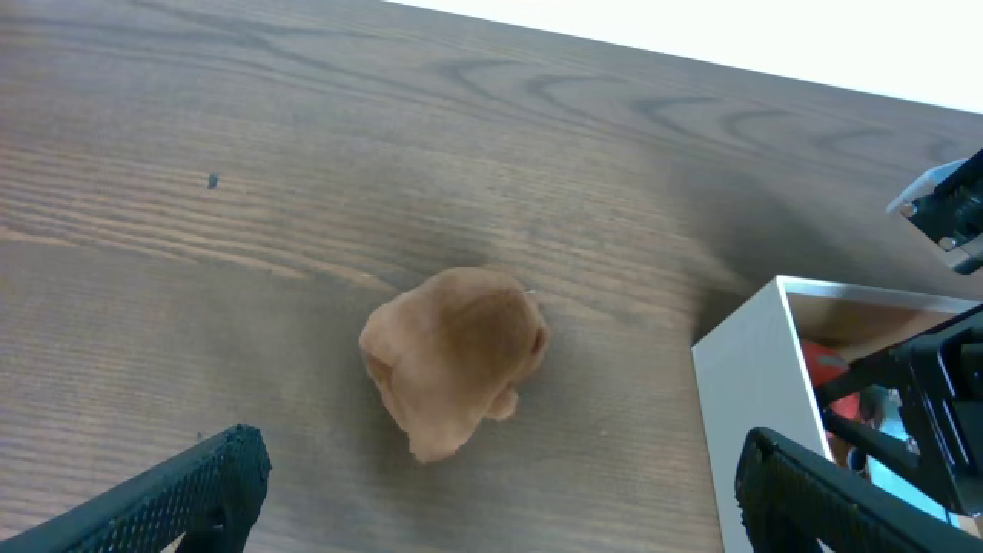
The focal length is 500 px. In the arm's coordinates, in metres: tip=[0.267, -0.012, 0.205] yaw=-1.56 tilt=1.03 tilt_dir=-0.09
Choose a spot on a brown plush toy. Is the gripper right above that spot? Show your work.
Brown plush toy: pixel (455, 338)
Spot straight below the gripper: (427, 544)
Error right in the image ≈ 0.004 m
Error up in the image ≈ 0.088 m
Image right, in the arm's axes = (cos(yaw), sin(yaw)) = (cos(-1.56), sin(-1.56)) = (0.011, -1.000)
Image up, in the arm's axes = (-sin(yaw), cos(yaw)) = (1.000, 0.011)
Move = error right × image right + error up × image up = 0.004 × (0.011, -1.000) + 0.088 × (1.000, 0.011) = (0.088, -0.003) m
New position = tip + move = (0.267, -0.012) + (0.088, -0.003) = (0.355, -0.015) m
Distance to move = √(0.088² + (-0.003)²) = 0.088 m
Lined up (within 0.02 m)? 0.088 ≥ 0.02, so no
